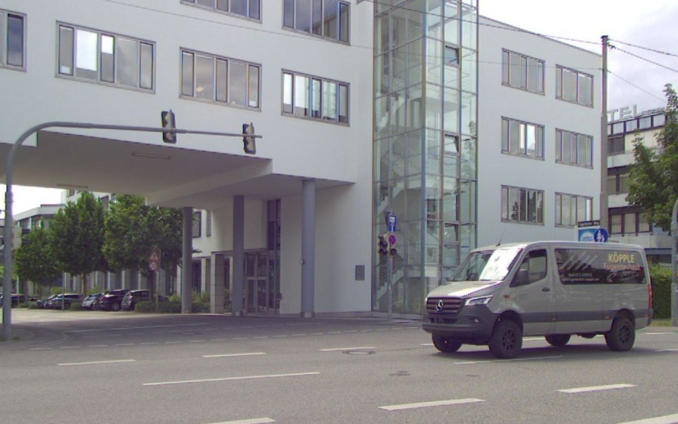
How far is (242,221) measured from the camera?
38.9 m

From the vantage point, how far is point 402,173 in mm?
28534

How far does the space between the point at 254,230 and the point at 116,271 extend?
41.7 meters

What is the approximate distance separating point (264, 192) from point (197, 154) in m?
9.07

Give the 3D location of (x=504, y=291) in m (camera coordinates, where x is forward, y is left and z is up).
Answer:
(14.14, -3.47, -1.64)

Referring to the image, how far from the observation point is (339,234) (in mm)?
31633

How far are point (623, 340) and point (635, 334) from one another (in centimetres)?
34

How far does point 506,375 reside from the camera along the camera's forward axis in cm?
976

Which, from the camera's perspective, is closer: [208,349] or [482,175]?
[208,349]

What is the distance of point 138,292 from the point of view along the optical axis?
4492cm

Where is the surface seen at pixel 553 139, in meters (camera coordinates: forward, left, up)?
(45.39, -14.06, 4.54)

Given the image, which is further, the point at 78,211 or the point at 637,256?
the point at 78,211

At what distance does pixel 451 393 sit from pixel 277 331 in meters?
10.3

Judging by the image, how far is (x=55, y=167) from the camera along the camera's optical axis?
32.4 m

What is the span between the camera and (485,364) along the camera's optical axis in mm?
10944

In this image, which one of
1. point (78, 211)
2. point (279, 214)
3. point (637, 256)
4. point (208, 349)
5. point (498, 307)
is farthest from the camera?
point (78, 211)

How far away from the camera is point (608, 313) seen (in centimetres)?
1562

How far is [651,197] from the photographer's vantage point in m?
28.9

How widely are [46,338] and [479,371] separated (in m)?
10.3

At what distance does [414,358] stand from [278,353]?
8.31 ft

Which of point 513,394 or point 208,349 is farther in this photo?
point 208,349

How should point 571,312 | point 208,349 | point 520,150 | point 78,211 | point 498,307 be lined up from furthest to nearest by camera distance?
point 78,211 > point 520,150 > point 571,312 > point 498,307 > point 208,349

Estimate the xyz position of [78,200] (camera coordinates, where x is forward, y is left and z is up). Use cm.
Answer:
(5681, 2336, 105)
